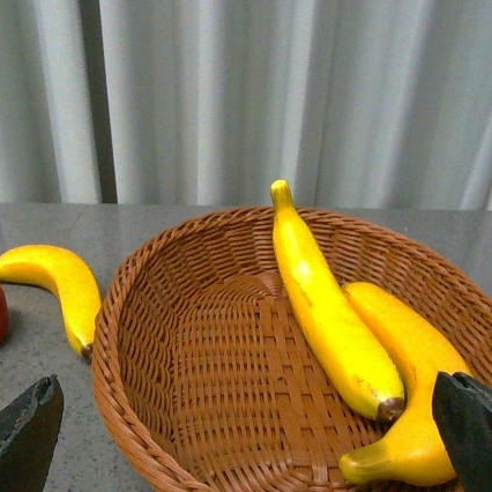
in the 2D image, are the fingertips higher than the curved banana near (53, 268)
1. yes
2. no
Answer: 2.
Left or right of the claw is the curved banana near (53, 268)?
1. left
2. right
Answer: 1.
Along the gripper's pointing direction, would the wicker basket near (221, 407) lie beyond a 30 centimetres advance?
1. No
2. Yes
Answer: 1.
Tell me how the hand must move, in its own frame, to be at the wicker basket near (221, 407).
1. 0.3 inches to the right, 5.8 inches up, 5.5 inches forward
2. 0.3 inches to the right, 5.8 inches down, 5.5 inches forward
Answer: 2.
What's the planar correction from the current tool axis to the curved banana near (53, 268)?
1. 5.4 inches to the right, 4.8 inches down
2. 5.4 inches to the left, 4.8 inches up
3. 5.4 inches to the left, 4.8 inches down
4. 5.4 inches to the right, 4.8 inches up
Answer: 3.
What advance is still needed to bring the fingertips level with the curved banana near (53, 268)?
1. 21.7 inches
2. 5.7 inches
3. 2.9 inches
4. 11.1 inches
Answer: 4.
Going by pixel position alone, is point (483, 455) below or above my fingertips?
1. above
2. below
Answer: 2.
